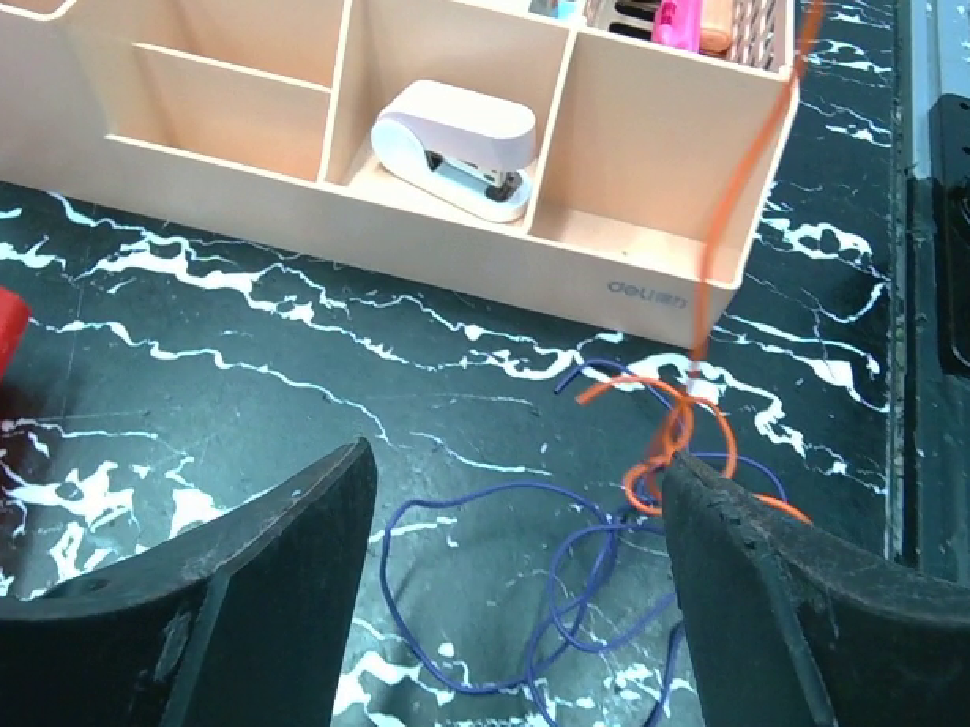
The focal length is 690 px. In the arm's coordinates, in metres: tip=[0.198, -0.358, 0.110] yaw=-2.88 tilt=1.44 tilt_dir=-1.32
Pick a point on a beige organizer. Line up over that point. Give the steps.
Beige organizer: pixel (626, 237)
Going straight down, the gripper lands at: (479, 586)
Offset right in the picture ≈ 0.061 m
Offset up in the picture ≈ 0.159 m
Picture right, in the arm's axes = (cos(yaw), sin(yaw)) = (cos(-2.88), sin(-2.88)) = (-0.966, -0.259)
Picture up, in the arm's axes = (-sin(yaw), cos(yaw)) = (0.259, -0.966)
Move = offset right · picture right + offset up · picture up = 0.061 · (-0.966, -0.259) + 0.159 · (0.259, -0.966) = (-0.018, -0.169) m
Goal = tip + move = (0.198, -0.358) + (-0.018, -0.169) = (0.180, -0.527) m
Distance to move = √((-0.018)² + (-0.169)²) = 0.170 m
Lined up to begin with (within 0.02 m)? 0.170 ≥ 0.02, so no
